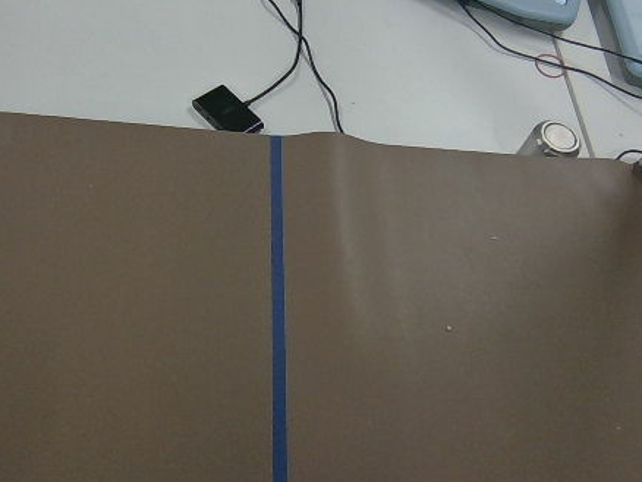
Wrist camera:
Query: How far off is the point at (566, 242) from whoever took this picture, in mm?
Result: That's 627 millimeters.
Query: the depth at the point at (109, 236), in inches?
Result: I'd say 21.4 inches.
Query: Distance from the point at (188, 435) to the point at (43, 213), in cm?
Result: Somewhere around 21.6 centimeters.
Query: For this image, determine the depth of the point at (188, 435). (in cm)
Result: Roughly 47.8 centimeters.
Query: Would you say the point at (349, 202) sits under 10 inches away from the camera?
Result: no
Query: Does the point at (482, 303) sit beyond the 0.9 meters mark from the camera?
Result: no
